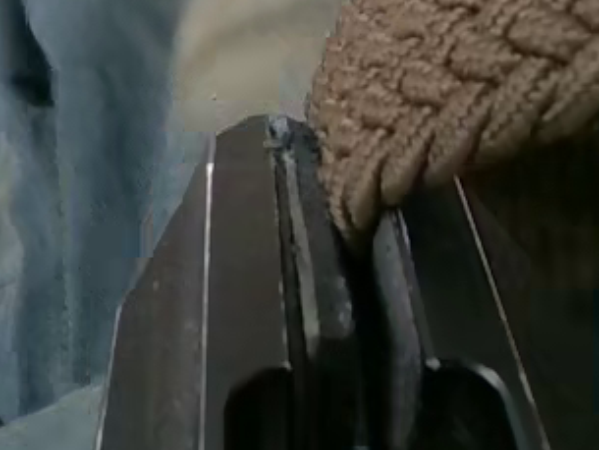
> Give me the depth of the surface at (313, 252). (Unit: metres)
~0.066 metres
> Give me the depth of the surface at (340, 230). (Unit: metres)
~0.069 metres
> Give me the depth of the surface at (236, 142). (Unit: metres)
~0.076 metres
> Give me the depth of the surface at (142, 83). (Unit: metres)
~0.216 metres
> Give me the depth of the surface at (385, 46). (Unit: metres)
~0.071 metres
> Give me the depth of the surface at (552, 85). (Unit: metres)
~0.061 metres
